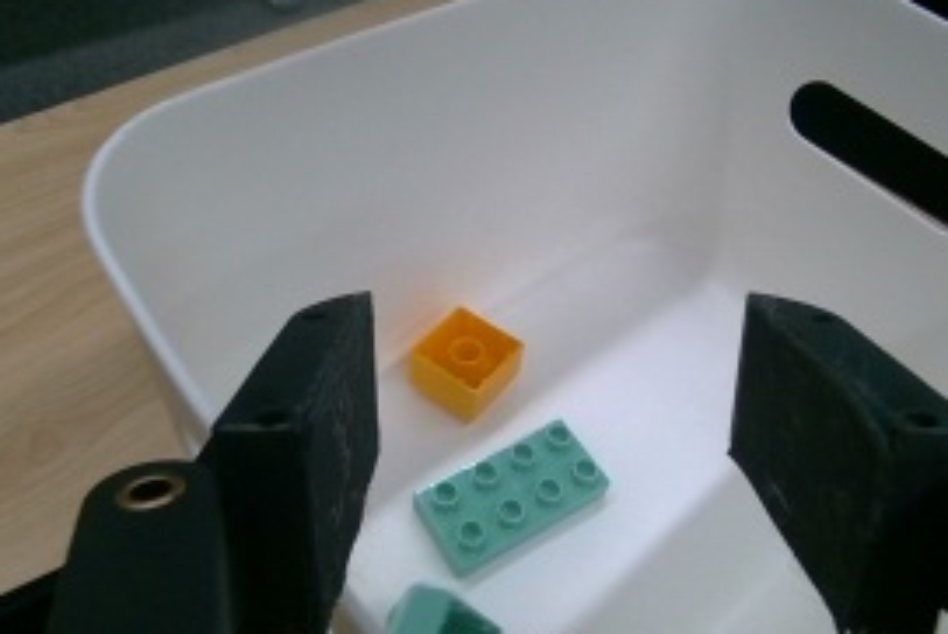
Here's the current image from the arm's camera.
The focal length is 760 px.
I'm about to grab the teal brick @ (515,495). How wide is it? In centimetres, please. 3.1 centimetres.
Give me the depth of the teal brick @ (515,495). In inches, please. 10.3 inches.
